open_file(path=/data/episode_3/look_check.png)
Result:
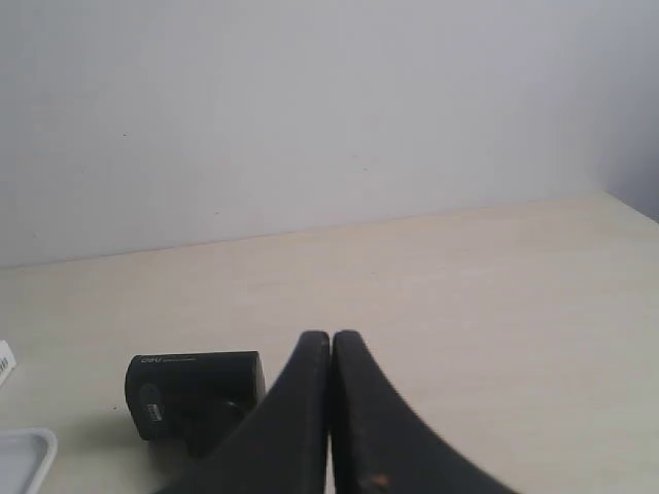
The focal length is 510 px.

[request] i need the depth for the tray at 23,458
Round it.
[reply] 15 inches
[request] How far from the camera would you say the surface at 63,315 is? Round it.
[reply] 22 inches
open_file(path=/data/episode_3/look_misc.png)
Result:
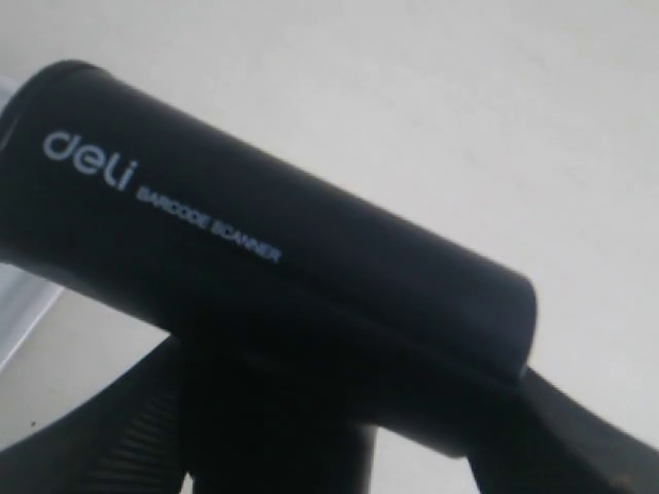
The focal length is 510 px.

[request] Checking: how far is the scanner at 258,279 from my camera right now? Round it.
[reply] 3 inches
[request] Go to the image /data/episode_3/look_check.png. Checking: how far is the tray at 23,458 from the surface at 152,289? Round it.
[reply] 9 inches
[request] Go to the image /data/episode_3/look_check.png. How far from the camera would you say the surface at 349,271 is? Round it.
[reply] 23 inches
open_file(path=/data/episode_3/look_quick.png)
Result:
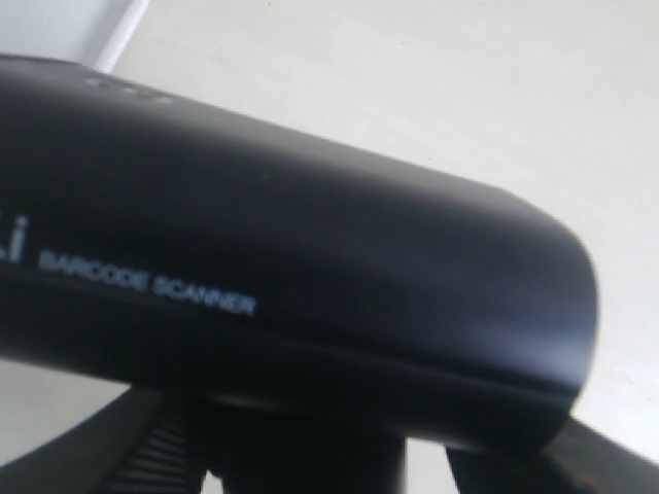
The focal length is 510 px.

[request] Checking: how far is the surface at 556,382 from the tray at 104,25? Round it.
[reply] 9 inches
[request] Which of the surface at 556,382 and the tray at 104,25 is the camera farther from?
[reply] the tray at 104,25
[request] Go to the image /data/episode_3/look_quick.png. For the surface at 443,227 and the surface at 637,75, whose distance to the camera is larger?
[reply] the surface at 637,75
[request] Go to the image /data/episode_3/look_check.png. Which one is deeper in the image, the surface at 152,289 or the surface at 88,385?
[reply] the surface at 152,289
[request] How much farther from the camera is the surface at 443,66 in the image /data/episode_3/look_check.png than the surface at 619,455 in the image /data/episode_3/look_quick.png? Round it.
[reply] 21 inches
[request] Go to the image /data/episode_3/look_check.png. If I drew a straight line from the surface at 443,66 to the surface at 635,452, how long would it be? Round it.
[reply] 17 inches
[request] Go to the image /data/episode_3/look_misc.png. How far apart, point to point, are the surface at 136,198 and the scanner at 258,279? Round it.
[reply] 1 inch
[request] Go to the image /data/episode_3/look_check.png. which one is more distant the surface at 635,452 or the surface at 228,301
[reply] the surface at 228,301
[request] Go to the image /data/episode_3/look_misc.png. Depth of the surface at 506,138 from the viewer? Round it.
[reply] 12 inches
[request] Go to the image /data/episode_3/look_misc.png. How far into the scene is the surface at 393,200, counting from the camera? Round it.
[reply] 11 inches
